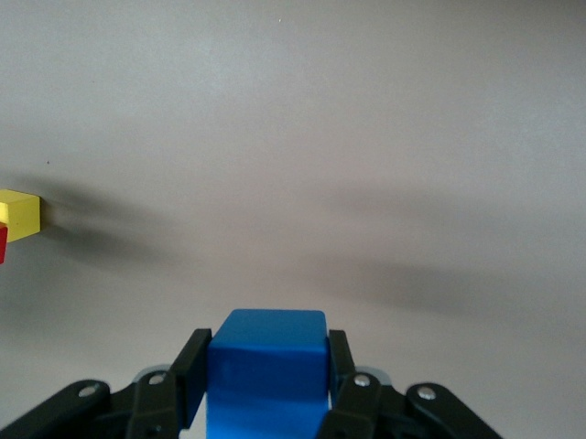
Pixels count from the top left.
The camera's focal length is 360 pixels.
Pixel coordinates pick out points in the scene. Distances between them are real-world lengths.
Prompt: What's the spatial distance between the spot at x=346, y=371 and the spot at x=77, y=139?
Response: ~44.5 cm

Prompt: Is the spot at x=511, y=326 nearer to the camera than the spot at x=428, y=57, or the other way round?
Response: The spot at x=428, y=57

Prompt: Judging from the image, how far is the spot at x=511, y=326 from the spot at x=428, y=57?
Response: ~33.7 cm

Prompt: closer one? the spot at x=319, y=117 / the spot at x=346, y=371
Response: The spot at x=346, y=371

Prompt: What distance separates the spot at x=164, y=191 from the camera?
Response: ~43.5 cm

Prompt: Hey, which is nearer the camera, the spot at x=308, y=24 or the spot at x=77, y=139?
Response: The spot at x=308, y=24

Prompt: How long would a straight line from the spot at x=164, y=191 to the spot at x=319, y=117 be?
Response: ~20.8 cm

